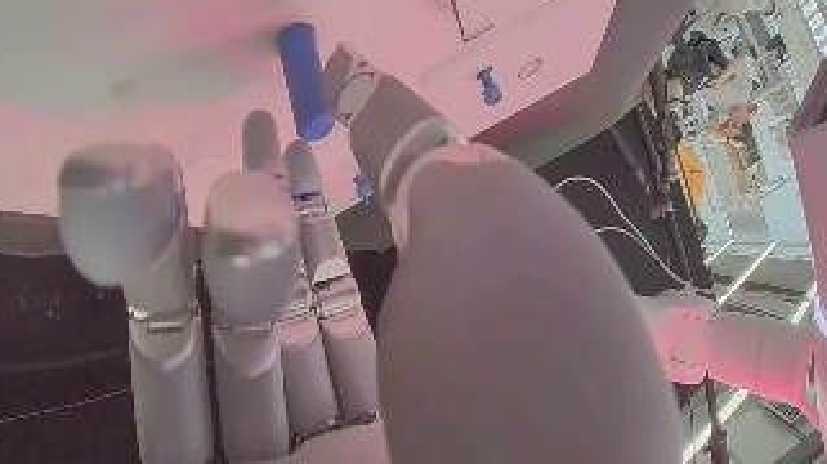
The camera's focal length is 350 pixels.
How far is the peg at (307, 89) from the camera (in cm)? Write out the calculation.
Physical size: about 4.6 cm
Edge pixels: (292, 23), (319, 139)
Size in the image = sqrt((319 - 292)^2 + (139 - 23)^2) = 119 px
Distance = focal length * physical size / size in the image = 350 * 4.6 / 119 = 13.5 cm
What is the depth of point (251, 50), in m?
0.147
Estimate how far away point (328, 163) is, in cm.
27.8
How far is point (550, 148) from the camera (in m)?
0.593
